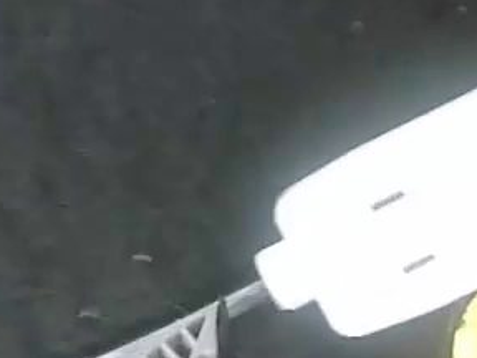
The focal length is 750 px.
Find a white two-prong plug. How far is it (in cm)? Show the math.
Position in the image: (471, 193)
Endpoints: (380, 137), (457, 296)
Span in pixels = √((457 − 380)² + (296 − 137)²) = 177 px
Real span ≈ 3.4 cm
Distance = focal length × real span / span in pixels = 750 × 3.4 / 177 = 14.4 cm
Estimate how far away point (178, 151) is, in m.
0.152
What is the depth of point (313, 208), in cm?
14.6
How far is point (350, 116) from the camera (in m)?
0.152
